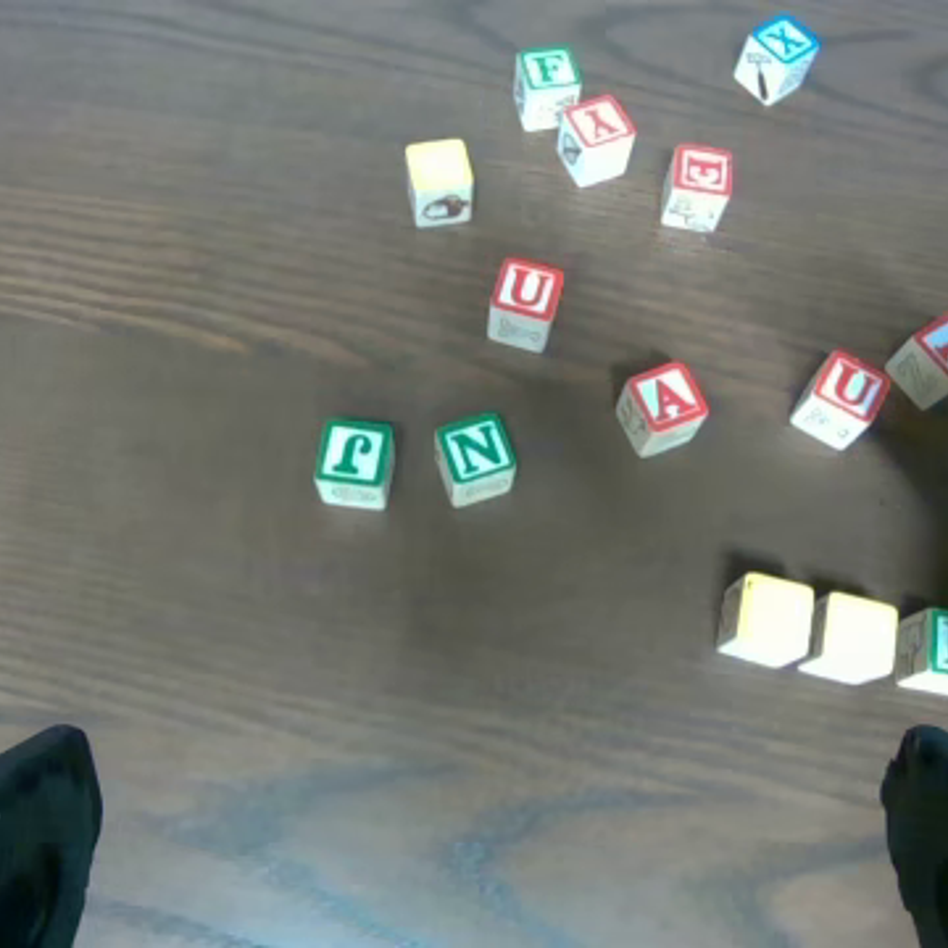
Distance from the fingertips to the green-lettered cube at 359,446: 28.9cm.
From the lens, the green cube at 944,643 is about 35.5cm away.
Lining my fingers up with the green cube at 944,643 takes a sideways move of 19.2cm to the right.
